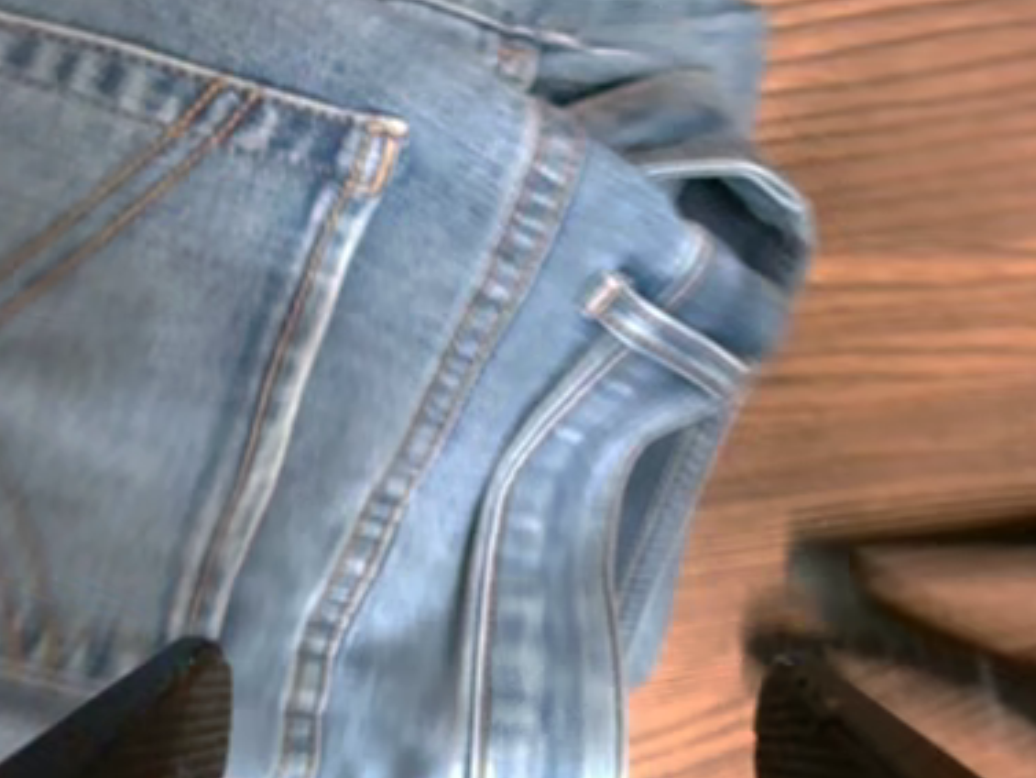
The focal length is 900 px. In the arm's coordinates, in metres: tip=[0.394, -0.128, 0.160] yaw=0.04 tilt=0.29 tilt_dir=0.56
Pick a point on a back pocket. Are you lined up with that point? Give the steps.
Back pocket: pixel (108, 202)
Going straight down, the gripper lands at: (352, 325)
Offset right in the picture ≈ -0.058 m
Offset up in the picture ≈ 0.033 m
Picture right, in the arm's axes = (cos(yaw), sin(yaw)) = (cos(0.04), sin(0.04)) = (0.999, 0.040)
Picture up, in the arm's axes = (-sin(yaw), cos(yaw)) = (-0.040, 0.999)
Move = offset right × picture right + offset up × picture up = -0.058 × (0.999, 0.040) + 0.033 × (-0.040, 0.999) = (-0.059, 0.031) m
New position = tip + move = (0.394, -0.128) + (-0.059, 0.031) = (0.335, -0.097) m
Length of the move = √((-0.059)² + 0.031²) = 0.067 m
Lined up (within 0.02 m)? 0.067 ≥ 0.02, so no
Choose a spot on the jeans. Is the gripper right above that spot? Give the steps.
Jeans: pixel (322, 232)
Going straight down, the gripper lands at: (352, 325)
Offset right in the picture ≈ -0.006 m
Offset up in the picture ≈ 0.025 m
Picture right, in the arm's axes = (cos(yaw), sin(yaw)) = (cos(0.04), sin(0.04)) = (0.999, 0.040)
Picture up, in the arm's axes = (-sin(yaw), cos(yaw)) = (-0.040, 0.999)
Move = offset right × picture right + offset up × picture up = -0.006 × (0.999, 0.040) + 0.025 × (-0.040, 0.999) = (-0.007, 0.025) m
New position = tip + move = (0.394, -0.128) + (-0.007, 0.025) = (0.387, -0.103) m
Length of the move = √((-0.007)² + 0.025²) = 0.026 m
Lined up (within 0.02 m)? 0.026 ≥ 0.02, so no
